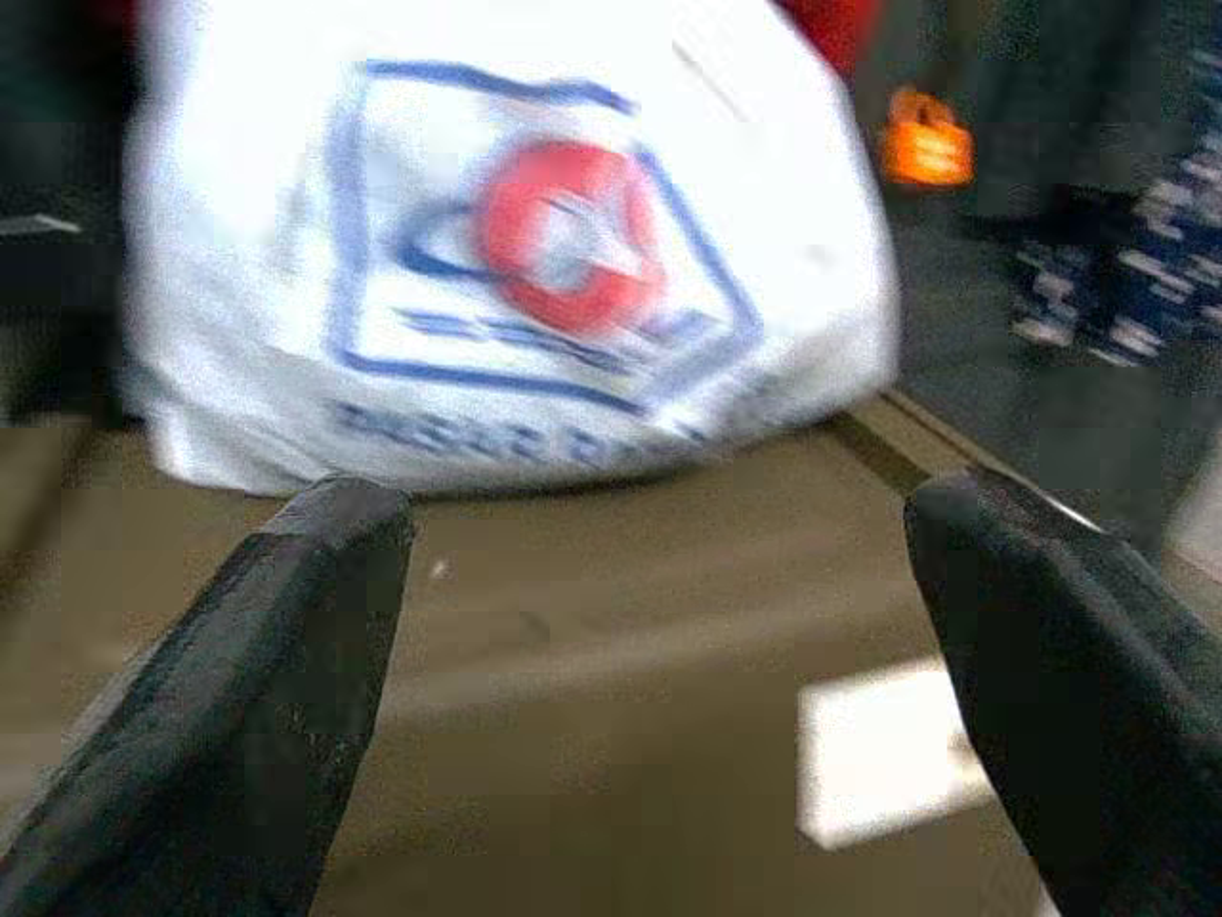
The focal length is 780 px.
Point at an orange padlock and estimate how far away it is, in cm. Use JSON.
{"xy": [927, 148], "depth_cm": 72.5}
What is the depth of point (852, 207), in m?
0.314
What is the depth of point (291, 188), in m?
0.239
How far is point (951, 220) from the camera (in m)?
0.811
